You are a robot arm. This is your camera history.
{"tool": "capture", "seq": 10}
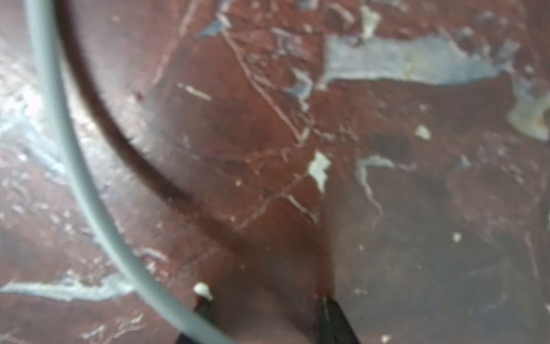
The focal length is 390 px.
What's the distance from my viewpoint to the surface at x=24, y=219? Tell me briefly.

The camera is 8.5 centimeters from the surface at x=24, y=219.

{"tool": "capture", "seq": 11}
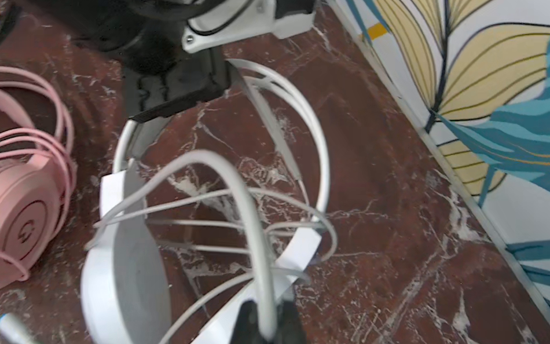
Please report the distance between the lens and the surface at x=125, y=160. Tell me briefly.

About 32.0 centimeters from the camera.

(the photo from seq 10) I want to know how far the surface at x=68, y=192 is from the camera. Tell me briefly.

I'd estimate 8.2 centimeters.

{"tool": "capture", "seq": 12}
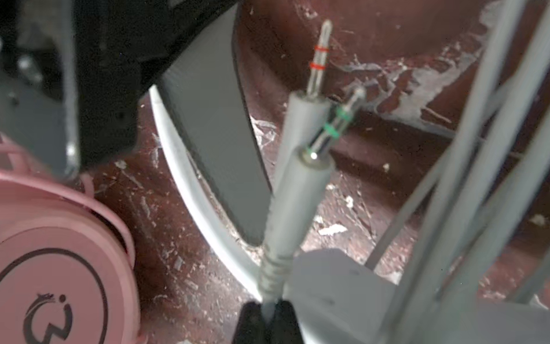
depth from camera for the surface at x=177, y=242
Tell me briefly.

The surface at x=177, y=242 sits about 20.5 centimeters away.

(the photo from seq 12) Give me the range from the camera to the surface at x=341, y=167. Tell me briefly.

About 17.0 centimeters.

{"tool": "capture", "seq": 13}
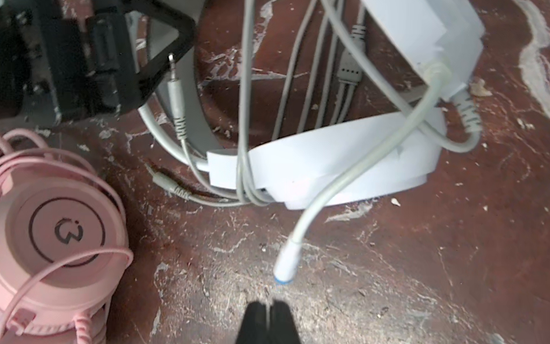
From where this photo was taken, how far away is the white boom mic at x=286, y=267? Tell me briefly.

Depth: 18.0 centimeters.

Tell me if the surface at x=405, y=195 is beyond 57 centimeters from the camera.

No

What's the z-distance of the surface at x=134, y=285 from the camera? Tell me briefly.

Roughly 34.1 centimeters.

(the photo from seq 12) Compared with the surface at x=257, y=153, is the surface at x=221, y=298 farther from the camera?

Yes

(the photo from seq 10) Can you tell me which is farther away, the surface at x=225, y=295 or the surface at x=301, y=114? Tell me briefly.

I'd go with the surface at x=225, y=295.

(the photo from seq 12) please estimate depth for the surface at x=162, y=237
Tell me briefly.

It's 20.6 centimeters away.

